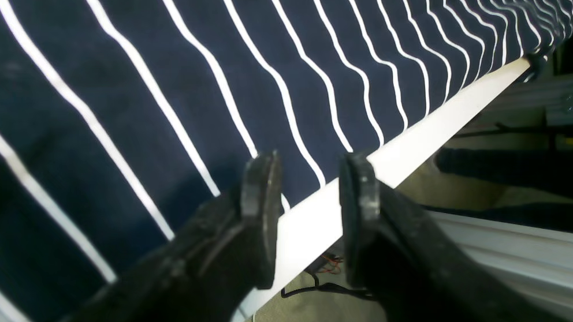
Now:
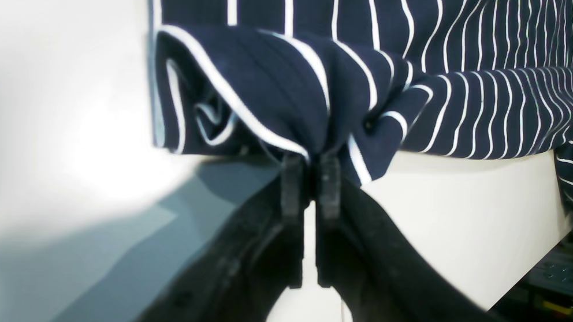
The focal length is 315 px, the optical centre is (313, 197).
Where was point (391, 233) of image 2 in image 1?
on the gripper
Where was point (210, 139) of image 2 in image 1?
moved
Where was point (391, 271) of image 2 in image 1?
on the gripper
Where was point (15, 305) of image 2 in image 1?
out of view
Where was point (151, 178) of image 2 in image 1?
out of view
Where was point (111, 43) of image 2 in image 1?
out of view
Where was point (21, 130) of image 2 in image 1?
out of view
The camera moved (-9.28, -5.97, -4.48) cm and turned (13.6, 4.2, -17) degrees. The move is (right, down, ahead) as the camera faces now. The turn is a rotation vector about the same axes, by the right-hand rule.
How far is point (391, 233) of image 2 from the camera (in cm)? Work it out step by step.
In image 1: it moves with the camera, so can't triangulate
Depth by eye: about 7.8 cm
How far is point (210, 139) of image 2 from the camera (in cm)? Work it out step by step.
In image 1: it moved, so can't triangulate
Depth by eye: about 11.9 cm
